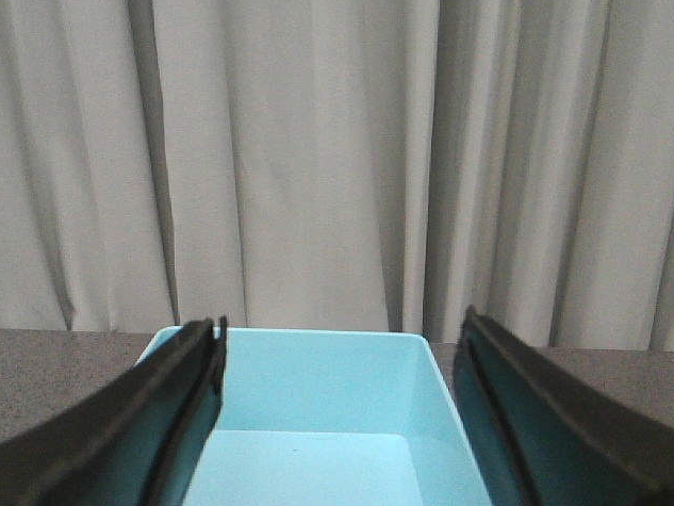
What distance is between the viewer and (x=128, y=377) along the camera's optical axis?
85mm

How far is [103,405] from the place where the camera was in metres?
0.08

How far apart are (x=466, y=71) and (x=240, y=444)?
478 millimetres

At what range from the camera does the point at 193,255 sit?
0.65 m

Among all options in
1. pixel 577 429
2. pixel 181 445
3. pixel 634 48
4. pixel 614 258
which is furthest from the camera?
pixel 614 258

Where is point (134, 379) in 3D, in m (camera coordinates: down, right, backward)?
(0.020, -0.032, -0.084)

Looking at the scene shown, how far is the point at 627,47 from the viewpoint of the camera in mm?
605

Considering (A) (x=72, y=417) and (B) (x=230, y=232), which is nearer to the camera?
(A) (x=72, y=417)

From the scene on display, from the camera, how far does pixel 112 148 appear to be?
0.61 metres

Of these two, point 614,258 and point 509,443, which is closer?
point 509,443

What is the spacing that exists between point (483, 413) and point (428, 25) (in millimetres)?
564

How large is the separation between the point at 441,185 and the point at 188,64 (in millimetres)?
339

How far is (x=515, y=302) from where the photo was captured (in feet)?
2.35

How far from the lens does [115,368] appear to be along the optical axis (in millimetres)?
605

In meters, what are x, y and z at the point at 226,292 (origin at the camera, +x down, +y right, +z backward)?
(0.051, -0.143, -0.676)

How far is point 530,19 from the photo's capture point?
611 mm

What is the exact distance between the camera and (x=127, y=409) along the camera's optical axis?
7.6cm

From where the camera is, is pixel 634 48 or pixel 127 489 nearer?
pixel 127 489

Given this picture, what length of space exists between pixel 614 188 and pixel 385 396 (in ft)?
1.33

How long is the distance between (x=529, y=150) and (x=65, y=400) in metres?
0.60

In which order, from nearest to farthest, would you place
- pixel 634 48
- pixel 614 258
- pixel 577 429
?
1. pixel 577 429
2. pixel 634 48
3. pixel 614 258

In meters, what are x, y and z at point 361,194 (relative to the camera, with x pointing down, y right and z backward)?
(-0.073, 0.030, -0.643)

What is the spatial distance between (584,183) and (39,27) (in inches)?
26.97
